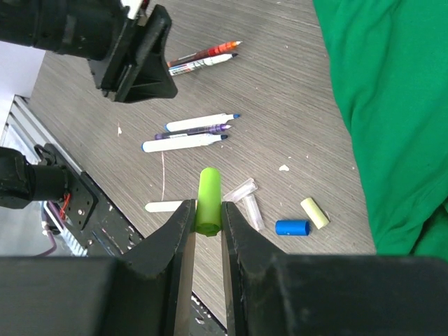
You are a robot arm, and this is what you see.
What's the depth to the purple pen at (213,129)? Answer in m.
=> In this image, the depth of the purple pen at (213,129) is roughly 0.362m.
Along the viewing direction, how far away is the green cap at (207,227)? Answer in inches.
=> The green cap at (207,227) sits 5.3in from the camera.
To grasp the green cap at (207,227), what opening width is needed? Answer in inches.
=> The physical width of the green cap at (207,227) comes out to 0.4in.
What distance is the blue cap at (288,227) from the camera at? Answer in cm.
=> The blue cap at (288,227) has a depth from the camera of 29.7cm.
